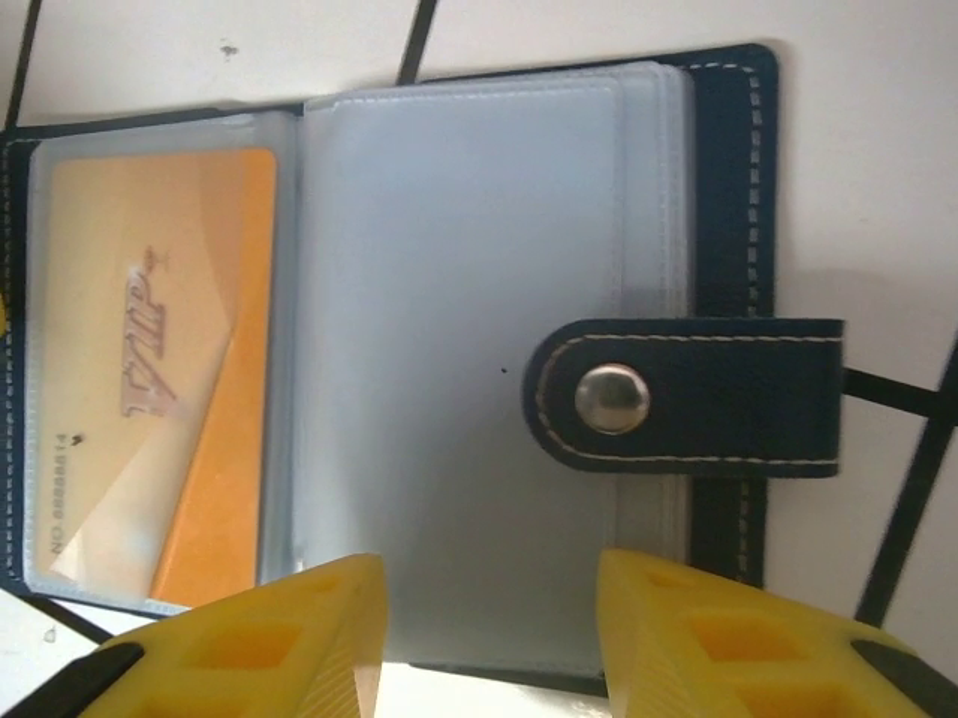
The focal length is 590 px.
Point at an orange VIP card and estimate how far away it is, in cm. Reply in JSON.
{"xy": [151, 283], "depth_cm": 11.6}
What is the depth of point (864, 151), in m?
0.089
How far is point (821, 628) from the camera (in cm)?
6.5
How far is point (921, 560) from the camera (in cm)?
8.7
